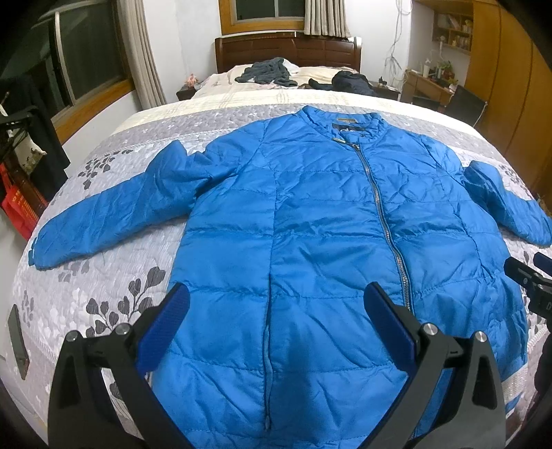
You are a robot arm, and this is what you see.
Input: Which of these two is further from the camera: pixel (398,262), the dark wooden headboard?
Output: dark wooden headboard
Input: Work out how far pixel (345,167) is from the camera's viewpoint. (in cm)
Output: 29.1
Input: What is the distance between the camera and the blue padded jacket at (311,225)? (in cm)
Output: 21.7
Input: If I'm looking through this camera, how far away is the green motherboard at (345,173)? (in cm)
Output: not found
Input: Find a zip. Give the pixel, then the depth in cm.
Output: (383,221), 22.5 centimetres
